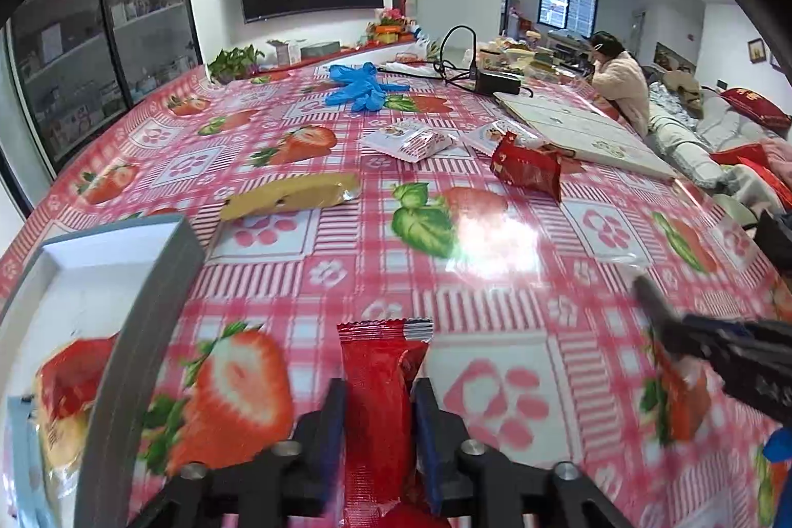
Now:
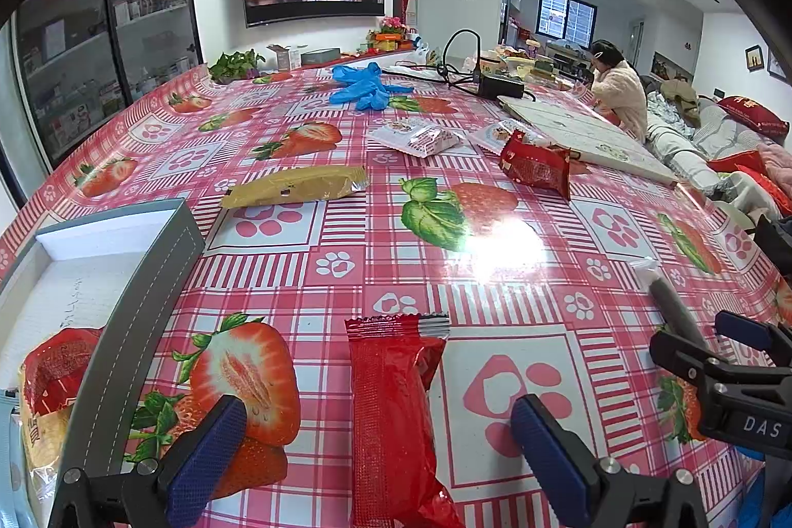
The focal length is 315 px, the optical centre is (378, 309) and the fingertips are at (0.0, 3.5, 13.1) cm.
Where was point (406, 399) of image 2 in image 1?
[390, 398]
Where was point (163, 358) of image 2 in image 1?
[170, 365]
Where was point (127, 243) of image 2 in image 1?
[131, 252]
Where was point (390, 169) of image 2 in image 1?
[382, 174]
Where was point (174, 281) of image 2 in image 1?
[178, 293]
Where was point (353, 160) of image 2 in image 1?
[347, 166]
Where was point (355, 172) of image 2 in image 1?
[348, 180]
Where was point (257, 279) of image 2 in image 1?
[255, 288]
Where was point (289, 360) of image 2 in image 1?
[284, 365]
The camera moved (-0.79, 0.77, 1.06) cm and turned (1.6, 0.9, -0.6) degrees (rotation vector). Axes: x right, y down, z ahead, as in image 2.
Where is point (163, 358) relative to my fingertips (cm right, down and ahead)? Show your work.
Match in image 1: (170, 365)
Lens distortion: large, but it has little effect on this depth
Corrected for the turn = (170, 365) rotated by (-1.6, -0.9, 0.6) degrees = (161, 373)
Shift in y = 373 - 358 = 15 px
Pixels from centre = 373 - 309 = 64 px
Depth = (focal length * move down - pixels from centre * move ahead) / shift = (315 * 0.77 - 64 * 1.06) / 15 = (242.55 - 67.84) / 15 = 174.71 / 15 = 11.6 cm
Right of the camera: about -9.6 cm
Down from the camera: about 2.2 cm
Offset = (right, down, depth) - fingertips = (-9.6, 2.2, 11.6) - (0.0, 3.5, 13.1) = (-9.6, -1.3, -1.5) cm
Would closing now pinch that exact spot? no
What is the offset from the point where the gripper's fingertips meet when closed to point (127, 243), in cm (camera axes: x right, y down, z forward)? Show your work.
Match in image 1: (131, 252)
Lens distortion: too large to triangulate
Depth by eye: about 16.3 cm
Right of the camera: about -17.3 cm
Down from the camera: about -4.6 cm
Offset = (right, down, depth) - fingertips = (-17.3, -4.6, 16.3) - (0.0, 3.5, 13.1) = (-17.3, -8.1, 3.2) cm
Would closing now pinch that exact spot? no
